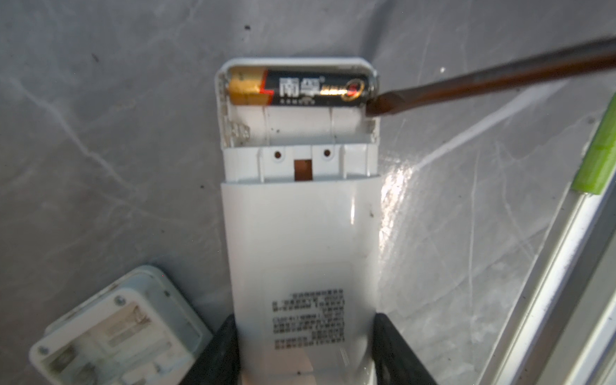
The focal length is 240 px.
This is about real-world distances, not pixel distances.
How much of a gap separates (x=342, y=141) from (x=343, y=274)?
0.042 m

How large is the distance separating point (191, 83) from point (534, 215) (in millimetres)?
143

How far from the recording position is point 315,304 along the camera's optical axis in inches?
3.15

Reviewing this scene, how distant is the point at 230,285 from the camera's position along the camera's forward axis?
0.327ft

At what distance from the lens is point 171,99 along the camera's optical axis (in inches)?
3.31

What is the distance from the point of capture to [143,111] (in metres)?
0.085

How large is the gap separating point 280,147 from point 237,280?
44mm

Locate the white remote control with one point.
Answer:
(299,242)

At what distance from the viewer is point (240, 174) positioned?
0.073m

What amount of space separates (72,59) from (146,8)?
3.1cm

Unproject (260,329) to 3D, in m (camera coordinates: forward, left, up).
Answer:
(0.080, 0.016, -0.043)

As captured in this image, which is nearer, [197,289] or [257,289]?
[257,289]

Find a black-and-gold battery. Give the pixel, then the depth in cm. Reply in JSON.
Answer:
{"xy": [304, 87], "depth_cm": 7.1}

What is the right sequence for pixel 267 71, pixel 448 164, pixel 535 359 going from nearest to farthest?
1. pixel 267 71
2. pixel 448 164
3. pixel 535 359

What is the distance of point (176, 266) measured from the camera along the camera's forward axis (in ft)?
0.319

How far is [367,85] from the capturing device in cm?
7.2

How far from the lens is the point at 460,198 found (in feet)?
0.312

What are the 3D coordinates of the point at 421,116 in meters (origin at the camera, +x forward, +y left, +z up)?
(0.088, -0.042, 0.027)
